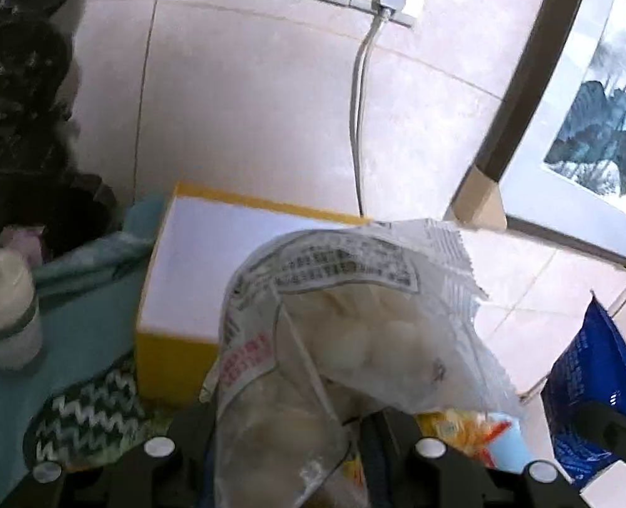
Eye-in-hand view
### Quick one: depth of the spot at pixel (251, 87) in millimeters? Say it as you would aloud.
four hundred thirty-two millimetres

### For this image, determine the depth of the spot at pixel (119, 49). Report lengths in millimeters. Say it as you would aloud.
three hundred sixty-six millimetres

### Range to the spot at pixel (145, 345) in millimeters? Say it as you would aloud.
two hundred sixty-four millimetres

### What's the as-the-crow-flies distance from the spot at pixel (50, 327) to the spot at pixel (145, 345) in millimeters? Say it as you would aloud.
one hundred eighty-two millimetres

### What is the distance between the spot at pixel (251, 87) and the spot at pixel (214, 207), measured point to point in millimeters? Say it as you would aloud.
one hundred fifty-four millimetres

### Measure how far the spot at pixel (119, 49) and the spot at pixel (340, 455) are from each other. Report lengths in millimeters. Say it as you would aloud.
four hundred sixty-nine millimetres

### how far away is the spot at pixel (109, 89) from the camera in this shot
Report lengths in millimeters. Say it as you would aloud.
three hundred ninety-four millimetres

